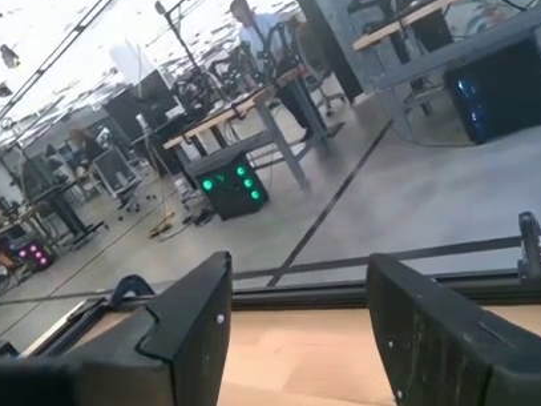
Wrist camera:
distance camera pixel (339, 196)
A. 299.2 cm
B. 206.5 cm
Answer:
A
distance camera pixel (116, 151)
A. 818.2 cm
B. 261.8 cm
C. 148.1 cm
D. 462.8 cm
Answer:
D
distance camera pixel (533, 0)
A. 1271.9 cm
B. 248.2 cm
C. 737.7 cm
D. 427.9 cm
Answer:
B
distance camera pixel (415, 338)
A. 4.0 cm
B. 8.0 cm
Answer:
B
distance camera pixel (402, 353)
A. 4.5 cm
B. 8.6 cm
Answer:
B
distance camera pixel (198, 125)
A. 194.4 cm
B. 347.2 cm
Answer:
B
